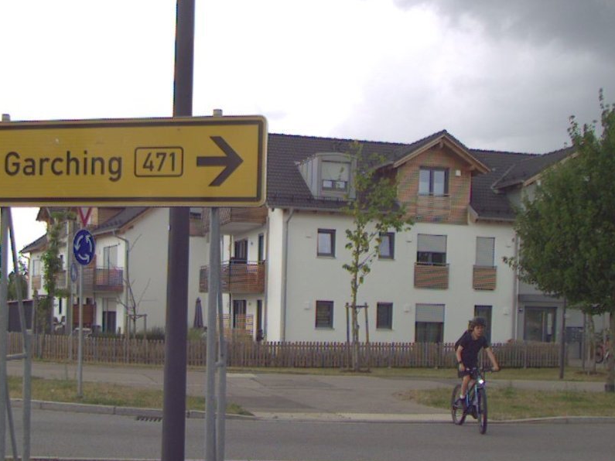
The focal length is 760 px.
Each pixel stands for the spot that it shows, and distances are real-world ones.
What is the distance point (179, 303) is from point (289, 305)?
42.7 ft

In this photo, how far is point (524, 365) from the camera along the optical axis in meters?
28.6

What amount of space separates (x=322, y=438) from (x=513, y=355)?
2281 centimetres

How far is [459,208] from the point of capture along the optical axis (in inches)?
1369

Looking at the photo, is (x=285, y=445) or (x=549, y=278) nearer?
(x=285, y=445)

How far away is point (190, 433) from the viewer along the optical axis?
8.83 meters

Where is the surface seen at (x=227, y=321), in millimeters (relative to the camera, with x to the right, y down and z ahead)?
(-3492, 3778, 32913)

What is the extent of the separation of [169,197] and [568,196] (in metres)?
16.8

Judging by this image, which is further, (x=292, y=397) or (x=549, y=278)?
(x=549, y=278)

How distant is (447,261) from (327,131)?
31.0 m

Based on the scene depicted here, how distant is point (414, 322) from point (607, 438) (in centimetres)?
2379

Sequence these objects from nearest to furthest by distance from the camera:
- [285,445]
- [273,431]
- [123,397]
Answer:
1. [285,445]
2. [273,431]
3. [123,397]

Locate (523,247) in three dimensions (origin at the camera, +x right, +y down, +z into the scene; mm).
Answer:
(5298, 462, 20065)

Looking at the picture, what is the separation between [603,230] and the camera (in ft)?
60.8

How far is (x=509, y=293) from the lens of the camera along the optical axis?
35360 mm

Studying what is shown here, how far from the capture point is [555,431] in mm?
10924

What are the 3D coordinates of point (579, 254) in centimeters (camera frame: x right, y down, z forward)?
(618, 59, 1871)

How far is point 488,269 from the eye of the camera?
1380 inches

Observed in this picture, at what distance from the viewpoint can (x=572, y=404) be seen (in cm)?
1385

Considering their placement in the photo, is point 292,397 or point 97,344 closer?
point 292,397

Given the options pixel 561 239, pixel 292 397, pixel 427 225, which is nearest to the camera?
pixel 292 397

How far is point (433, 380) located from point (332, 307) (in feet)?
42.5

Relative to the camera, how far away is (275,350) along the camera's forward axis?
27316 millimetres
